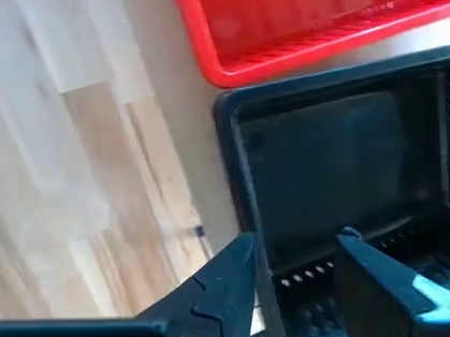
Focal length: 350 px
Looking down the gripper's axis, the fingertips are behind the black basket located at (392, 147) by 23 cm.
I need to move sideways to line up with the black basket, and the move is 11 cm to the right.
